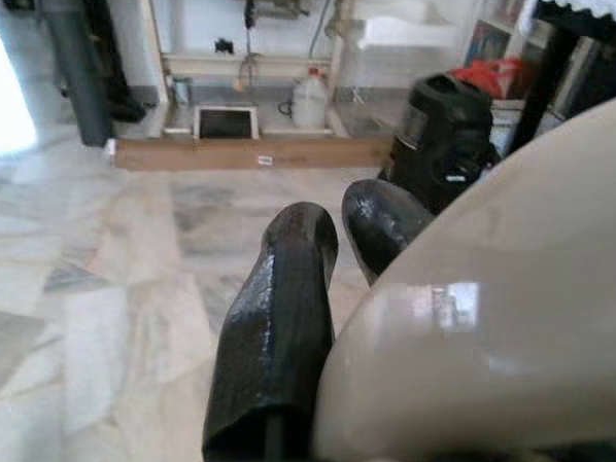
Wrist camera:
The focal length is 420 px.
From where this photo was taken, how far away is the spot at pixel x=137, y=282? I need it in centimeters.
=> Approx. 107.1 centimeters.
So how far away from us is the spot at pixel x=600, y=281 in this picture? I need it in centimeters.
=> Approx. 6.3 centimeters.
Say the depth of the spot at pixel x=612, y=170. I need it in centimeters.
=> Approx. 6.7 centimeters.
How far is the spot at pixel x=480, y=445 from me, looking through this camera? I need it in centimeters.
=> Approx. 7.8 centimeters.
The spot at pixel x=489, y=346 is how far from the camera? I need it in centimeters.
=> Approx. 7.4 centimeters.
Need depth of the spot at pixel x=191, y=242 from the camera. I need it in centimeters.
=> Approx. 120.4 centimeters.
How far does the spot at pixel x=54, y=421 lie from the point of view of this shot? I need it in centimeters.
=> Approx. 79.8 centimeters.
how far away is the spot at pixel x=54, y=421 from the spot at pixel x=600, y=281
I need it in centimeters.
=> Approx. 97.2 centimeters.
